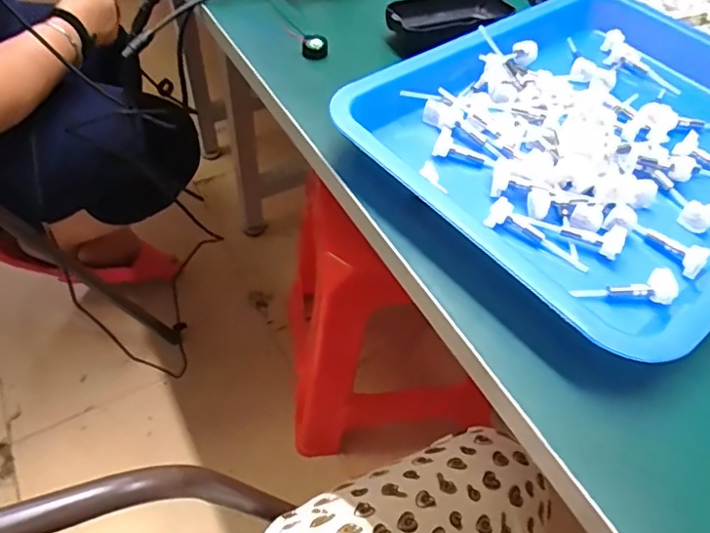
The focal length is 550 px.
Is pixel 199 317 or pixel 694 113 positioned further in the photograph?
pixel 199 317

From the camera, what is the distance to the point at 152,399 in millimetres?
1065

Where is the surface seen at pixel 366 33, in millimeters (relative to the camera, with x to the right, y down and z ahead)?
(10, -207, 491)

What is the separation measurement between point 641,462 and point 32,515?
353 millimetres

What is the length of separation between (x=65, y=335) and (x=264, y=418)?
0.459 metres

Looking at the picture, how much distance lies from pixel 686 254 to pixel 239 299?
3.236ft

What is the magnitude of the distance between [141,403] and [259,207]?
0.498 meters

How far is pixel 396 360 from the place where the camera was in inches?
41.79

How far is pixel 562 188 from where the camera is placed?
357mm

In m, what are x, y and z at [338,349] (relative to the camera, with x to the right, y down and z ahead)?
(-0.023, 0.117, 0.778)

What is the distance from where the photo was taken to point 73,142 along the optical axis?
738 mm

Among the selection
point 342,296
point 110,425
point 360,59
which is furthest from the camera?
point 110,425

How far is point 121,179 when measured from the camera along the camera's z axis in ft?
2.743

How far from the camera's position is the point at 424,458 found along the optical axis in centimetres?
52.3

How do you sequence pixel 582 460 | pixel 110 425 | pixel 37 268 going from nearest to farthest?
pixel 582 460
pixel 110 425
pixel 37 268

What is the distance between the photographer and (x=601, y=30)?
49.4 centimetres

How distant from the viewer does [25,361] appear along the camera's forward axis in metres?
1.126

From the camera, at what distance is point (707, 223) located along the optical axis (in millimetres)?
349

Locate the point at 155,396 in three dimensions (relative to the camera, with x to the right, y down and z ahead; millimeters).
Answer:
(-385, 252, 1067)

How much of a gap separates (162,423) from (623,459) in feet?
3.046

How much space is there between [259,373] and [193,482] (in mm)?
717

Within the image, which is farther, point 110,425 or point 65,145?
point 110,425

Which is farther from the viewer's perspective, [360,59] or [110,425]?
[110,425]
